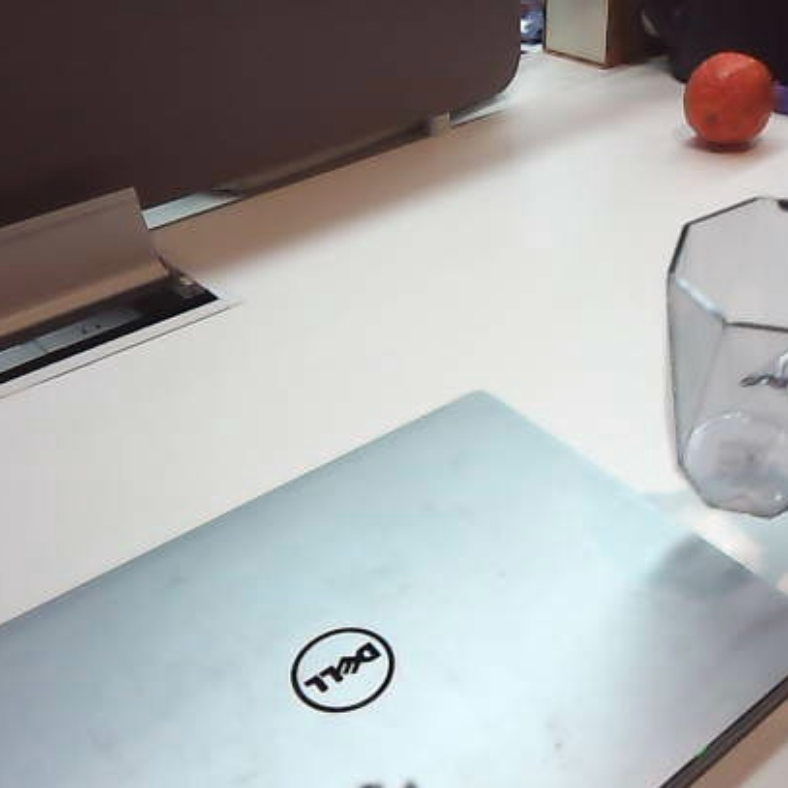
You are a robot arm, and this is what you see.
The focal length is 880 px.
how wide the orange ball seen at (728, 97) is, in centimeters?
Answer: ~7.7 centimeters
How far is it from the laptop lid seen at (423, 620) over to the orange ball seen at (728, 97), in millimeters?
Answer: ~593 millimeters
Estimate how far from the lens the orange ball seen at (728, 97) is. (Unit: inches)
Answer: ~29.6 inches
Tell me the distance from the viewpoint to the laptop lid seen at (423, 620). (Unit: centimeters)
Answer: ~35.9 centimeters
